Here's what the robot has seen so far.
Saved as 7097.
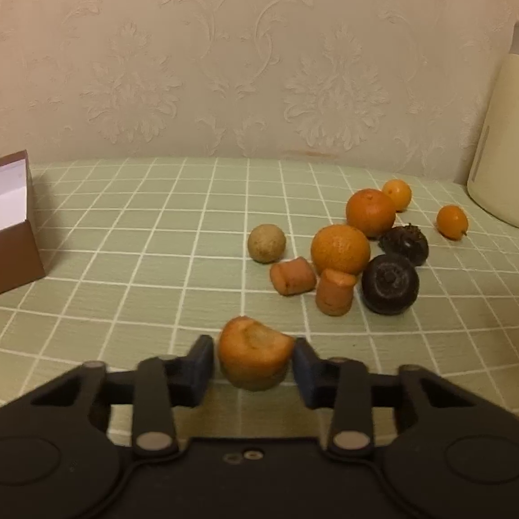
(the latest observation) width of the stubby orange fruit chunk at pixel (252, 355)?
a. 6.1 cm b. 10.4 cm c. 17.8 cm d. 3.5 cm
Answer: d. 3.5 cm
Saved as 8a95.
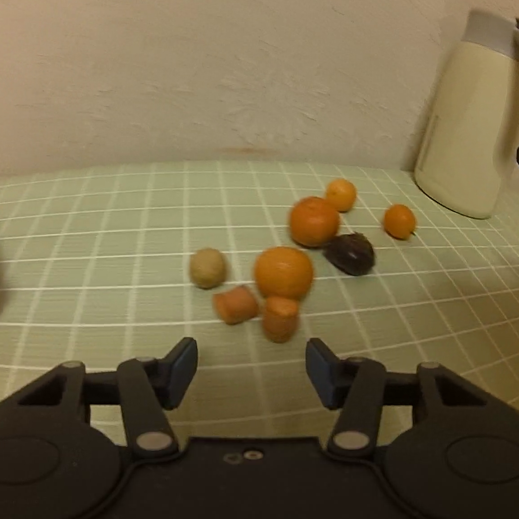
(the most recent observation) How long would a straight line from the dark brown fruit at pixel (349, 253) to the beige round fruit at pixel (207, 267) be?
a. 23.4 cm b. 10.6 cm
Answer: b. 10.6 cm
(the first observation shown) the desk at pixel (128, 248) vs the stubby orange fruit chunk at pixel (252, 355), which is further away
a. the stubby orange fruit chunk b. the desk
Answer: b. the desk
